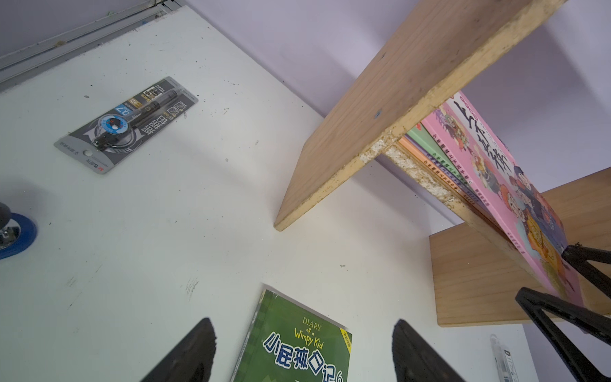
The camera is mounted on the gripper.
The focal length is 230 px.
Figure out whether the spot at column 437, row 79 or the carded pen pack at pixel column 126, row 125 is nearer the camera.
The spot at column 437, row 79 is the nearer one.

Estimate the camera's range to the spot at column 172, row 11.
Its depth is about 43.9 centimetres.

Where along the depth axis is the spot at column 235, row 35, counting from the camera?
I'd say 50.5 centimetres.

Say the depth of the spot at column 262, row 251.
Around 32.3 centimetres.

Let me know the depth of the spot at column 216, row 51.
About 45.4 centimetres from the camera.

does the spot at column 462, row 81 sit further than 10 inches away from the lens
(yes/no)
No.

